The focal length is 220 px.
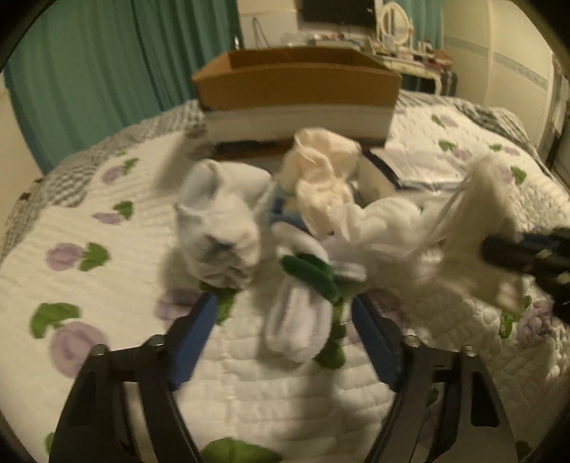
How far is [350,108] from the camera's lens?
19.6cm

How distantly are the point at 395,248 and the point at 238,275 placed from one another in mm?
103

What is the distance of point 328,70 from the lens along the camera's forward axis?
16.1cm

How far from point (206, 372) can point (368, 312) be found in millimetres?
113

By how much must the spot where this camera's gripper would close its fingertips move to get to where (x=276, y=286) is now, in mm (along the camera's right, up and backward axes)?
(-5, 0, -31)

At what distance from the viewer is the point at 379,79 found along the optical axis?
164mm

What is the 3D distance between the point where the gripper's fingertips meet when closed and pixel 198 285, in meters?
0.081

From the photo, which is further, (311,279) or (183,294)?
(183,294)

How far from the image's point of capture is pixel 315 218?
12.5 centimetres

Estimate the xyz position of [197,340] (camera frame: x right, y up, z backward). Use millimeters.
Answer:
(-37, -43, -83)

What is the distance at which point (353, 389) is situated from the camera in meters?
0.108

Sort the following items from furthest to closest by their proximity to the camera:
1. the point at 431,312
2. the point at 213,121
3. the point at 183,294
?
the point at 213,121, the point at 183,294, the point at 431,312

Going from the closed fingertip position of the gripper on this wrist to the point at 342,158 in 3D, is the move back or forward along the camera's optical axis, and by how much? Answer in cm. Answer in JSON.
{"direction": "forward", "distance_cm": 2.1}

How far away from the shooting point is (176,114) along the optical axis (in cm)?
39.8

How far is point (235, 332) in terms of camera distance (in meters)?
0.144

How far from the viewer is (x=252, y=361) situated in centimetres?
12.9

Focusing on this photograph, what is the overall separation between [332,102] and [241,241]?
6.69 inches

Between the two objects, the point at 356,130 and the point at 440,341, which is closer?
the point at 440,341

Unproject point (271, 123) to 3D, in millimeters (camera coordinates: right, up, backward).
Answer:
(-13, 122, -210)

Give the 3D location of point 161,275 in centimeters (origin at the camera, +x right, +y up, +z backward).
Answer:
(-11.2, -3.3, -17.9)

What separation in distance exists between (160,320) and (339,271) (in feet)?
0.464

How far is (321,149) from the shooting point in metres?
0.150

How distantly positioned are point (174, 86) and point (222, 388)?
2300 millimetres

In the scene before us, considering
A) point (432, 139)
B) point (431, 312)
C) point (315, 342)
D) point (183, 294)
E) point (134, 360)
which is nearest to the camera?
point (134, 360)

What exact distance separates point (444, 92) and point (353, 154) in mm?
2474

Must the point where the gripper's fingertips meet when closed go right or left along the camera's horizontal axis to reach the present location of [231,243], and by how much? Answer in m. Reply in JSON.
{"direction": "left", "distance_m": 0.030}
